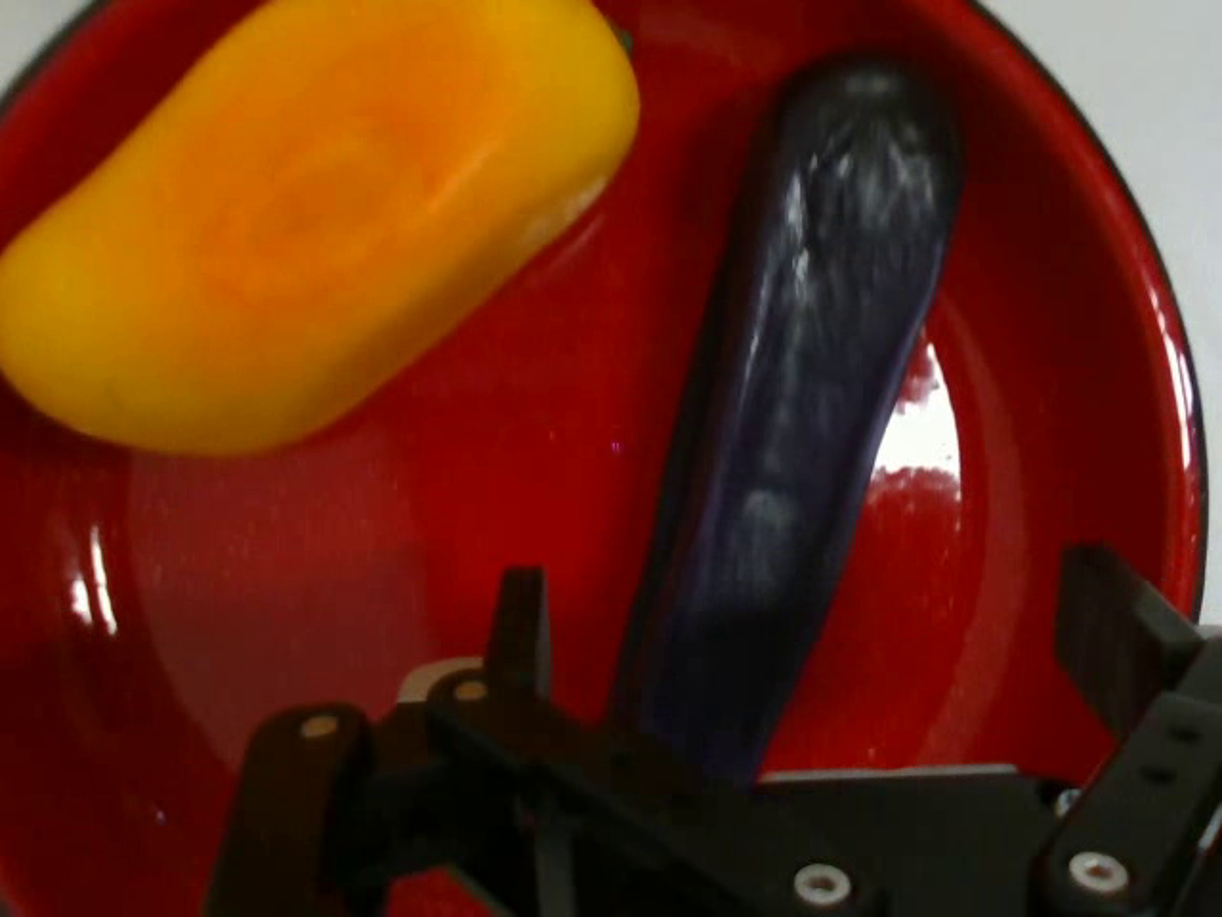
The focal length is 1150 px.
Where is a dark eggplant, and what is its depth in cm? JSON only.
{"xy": [821, 383], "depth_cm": 20.6}
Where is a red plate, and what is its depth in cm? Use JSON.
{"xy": [480, 480], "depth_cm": 23.8}
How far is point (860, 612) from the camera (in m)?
0.24
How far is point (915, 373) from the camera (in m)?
0.24
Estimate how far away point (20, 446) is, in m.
0.22
